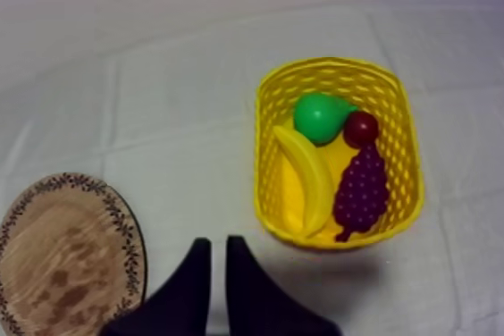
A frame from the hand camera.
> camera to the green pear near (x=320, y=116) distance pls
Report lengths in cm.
~42.1 centimeters
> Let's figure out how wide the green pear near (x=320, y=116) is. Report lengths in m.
~0.068 meters
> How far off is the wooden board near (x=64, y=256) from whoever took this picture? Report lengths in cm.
~46.9 centimeters
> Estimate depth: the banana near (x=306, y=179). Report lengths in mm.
~435 millimeters
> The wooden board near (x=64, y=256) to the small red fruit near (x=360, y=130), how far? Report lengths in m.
~0.456 meters
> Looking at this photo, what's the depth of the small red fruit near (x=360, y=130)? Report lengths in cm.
~42.4 centimeters
